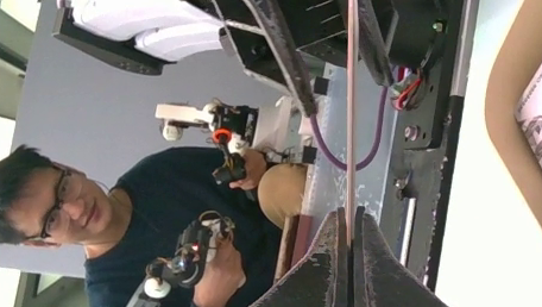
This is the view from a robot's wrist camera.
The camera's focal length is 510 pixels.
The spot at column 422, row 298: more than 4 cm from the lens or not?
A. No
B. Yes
B
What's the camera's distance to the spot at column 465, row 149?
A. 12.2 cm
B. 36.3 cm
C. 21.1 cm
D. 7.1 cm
B
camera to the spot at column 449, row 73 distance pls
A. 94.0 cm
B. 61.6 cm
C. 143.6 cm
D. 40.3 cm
D
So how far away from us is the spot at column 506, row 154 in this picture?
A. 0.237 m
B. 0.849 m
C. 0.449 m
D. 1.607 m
A
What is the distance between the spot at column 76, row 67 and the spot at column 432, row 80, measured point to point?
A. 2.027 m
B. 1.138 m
A
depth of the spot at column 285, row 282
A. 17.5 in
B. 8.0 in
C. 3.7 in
C
